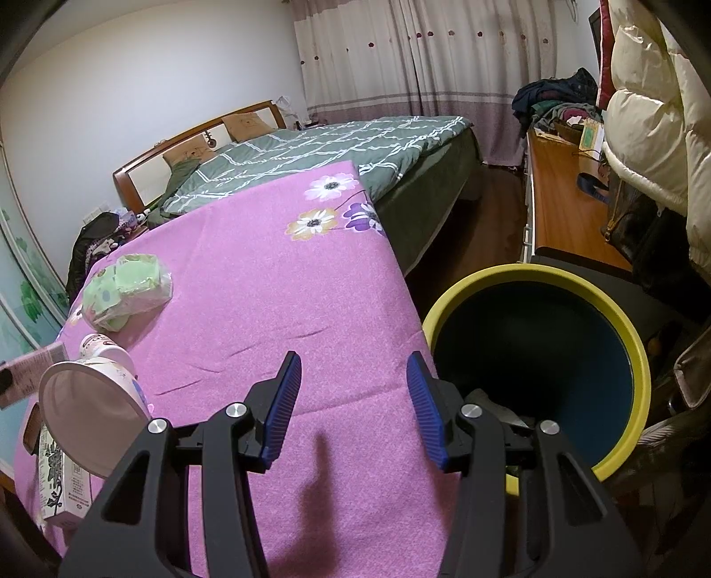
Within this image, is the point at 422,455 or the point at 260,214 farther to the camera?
the point at 260,214

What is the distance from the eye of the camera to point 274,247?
0.289 meters

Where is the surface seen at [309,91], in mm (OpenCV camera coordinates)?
(-565, -2616, 2859)

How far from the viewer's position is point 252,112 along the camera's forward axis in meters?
2.366

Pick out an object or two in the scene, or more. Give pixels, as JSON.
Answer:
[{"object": "yellow-rimmed bin", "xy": [640, 356]}]

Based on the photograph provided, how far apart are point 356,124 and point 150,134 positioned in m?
1.889

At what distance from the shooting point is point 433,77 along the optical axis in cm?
210.5

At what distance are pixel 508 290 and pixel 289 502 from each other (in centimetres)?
28.3

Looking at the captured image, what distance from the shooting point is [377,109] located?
2.656m

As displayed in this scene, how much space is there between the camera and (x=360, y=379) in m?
0.155

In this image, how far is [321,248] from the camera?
0.269 meters

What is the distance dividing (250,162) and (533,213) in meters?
1.876

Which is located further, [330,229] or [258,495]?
[330,229]

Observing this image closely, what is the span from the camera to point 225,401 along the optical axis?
0.157 meters

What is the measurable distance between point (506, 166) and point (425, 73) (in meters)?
1.303

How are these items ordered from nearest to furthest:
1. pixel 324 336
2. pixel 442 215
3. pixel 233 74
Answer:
pixel 324 336, pixel 442 215, pixel 233 74

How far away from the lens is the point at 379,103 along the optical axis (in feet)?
8.536

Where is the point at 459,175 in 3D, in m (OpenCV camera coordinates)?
(0.640, -0.695, 1.448)
